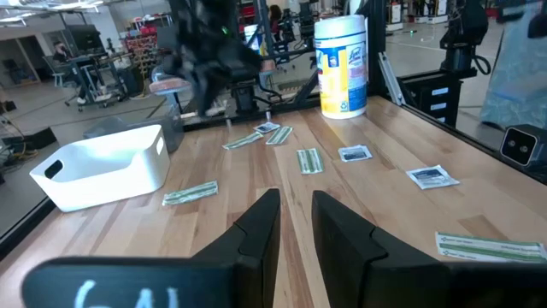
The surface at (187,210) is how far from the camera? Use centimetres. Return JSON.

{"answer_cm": 42.1}

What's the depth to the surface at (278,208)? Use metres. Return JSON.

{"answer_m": 0.088}

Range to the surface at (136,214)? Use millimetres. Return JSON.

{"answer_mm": 432}

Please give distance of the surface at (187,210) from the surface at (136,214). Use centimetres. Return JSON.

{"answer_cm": 8.6}

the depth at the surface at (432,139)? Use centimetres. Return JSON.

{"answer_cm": 48.7}

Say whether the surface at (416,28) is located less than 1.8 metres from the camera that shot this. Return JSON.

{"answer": false}

